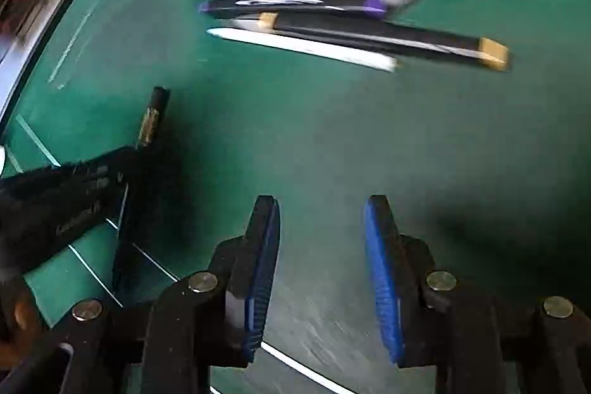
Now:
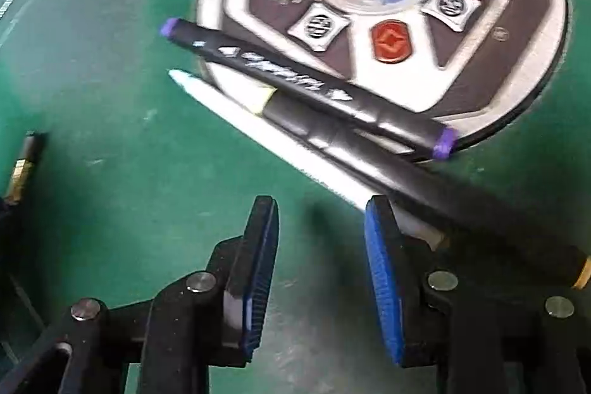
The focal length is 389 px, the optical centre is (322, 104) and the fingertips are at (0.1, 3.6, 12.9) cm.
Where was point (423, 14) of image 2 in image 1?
out of view
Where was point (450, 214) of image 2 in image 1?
[393, 42]
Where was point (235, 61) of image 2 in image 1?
[250, 7]
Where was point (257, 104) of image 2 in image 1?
[268, 25]
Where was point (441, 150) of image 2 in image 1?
[381, 11]
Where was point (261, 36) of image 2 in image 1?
out of view
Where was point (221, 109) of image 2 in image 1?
[246, 38]
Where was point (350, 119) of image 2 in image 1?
[324, 11]
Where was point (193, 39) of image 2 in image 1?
[221, 6]
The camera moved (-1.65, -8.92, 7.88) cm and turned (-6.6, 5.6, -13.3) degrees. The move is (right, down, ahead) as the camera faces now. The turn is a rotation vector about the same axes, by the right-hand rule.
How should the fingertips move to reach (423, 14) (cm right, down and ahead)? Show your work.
Same point in image 1: out of view, so can't triangulate
Estimated depth ≈ 17.1 cm
Right of the camera ≈ 4.6 cm
Down from the camera ≈ -4.1 cm
From the fingertips = (right, down, depth) - fingertips = (4.6, -4.1, 17.1) - (0.1, 3.6, 12.9) = (4.5, -7.7, 4.2) cm
Would the fingertips close on that exact spot? no
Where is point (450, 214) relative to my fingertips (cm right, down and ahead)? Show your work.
Same point in image 1: (393, 42)
Lens distortion: small
Corrected for the turn = (393, 42) rotated by (6.6, -5.6, 13.3) degrees = (373, 11)
Shift in y = 11 - 214 = -203 px
Pixels from centre = 11 - 104 = -93 px
Depth = (focal length * move down - pixels from centre * move ahead) / shift = (389 * (-8.92) - (-93) * 7.88) / (-203) = (-3469.88 - (-732.84)) / (-203) = -2737.04 / (-203) = 13.5 cm
Right of the camera ≈ 4.7 cm
Down from the camera ≈ 4.1 cm
From the fingertips = (right, down, depth) - fingertips = (4.7, 4.1, 13.5) - (0.1, 3.6, 12.9) = (4.6, 0.5, 0.6) cm
Would the fingertips close on that exact spot? maybe
